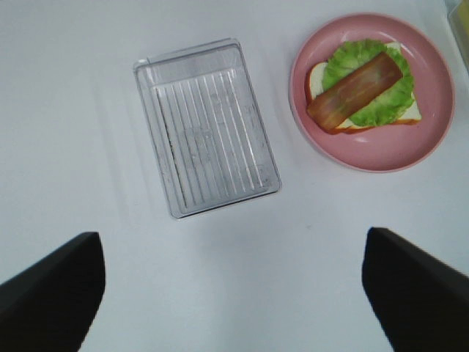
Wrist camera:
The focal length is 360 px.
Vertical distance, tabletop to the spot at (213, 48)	5cm.
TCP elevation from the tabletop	33cm.
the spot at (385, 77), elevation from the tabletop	3cm.
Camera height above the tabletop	46cm.
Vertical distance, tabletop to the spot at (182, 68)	2cm.
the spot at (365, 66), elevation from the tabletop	3cm.
